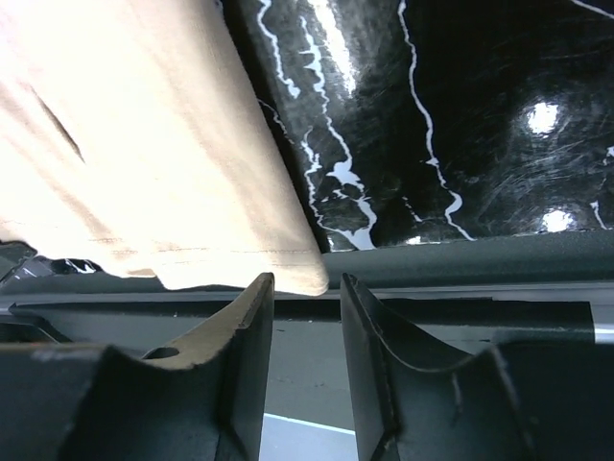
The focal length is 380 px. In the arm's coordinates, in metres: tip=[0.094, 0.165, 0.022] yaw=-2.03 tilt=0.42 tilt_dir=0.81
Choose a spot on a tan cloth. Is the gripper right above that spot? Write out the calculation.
Tan cloth: at (141, 165)
Where the gripper would land: (312, 273)
Gap right in the image ~ -0.080 m
Gap up in the image ~ 0.029 m
Image right, in the arm's axes = (cos(yaw), sin(yaw)) = (cos(-2.03), sin(-2.03)) = (-0.443, -0.896)
Image up, in the arm's axes = (-sin(yaw), cos(yaw)) = (0.896, -0.443)
Move = gap right * image right + gap up * image up = -0.080 * (-0.443, -0.896) + 0.029 * (0.896, -0.443) = (0.061, 0.059) m
New position = tip + move = (0.094, 0.165) + (0.061, 0.059) = (0.155, 0.224) m
Distance to move = sqrt(0.061**2 + 0.059**2) = 0.085 m
Lined up (within 0.02 m)? 0.085 >= 0.02, so no
